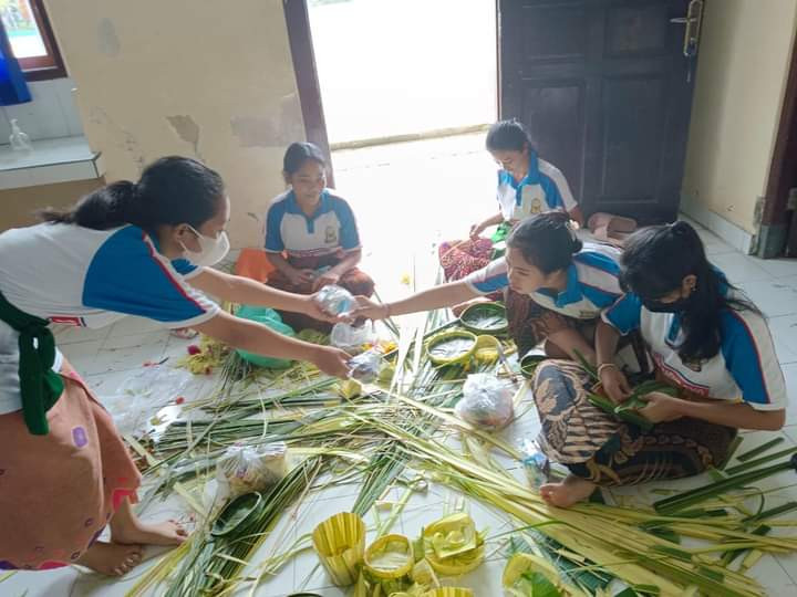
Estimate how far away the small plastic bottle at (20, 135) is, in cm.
352.1
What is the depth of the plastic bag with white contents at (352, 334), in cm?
279.7
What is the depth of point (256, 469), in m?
2.05
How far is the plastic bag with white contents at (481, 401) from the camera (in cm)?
225.8
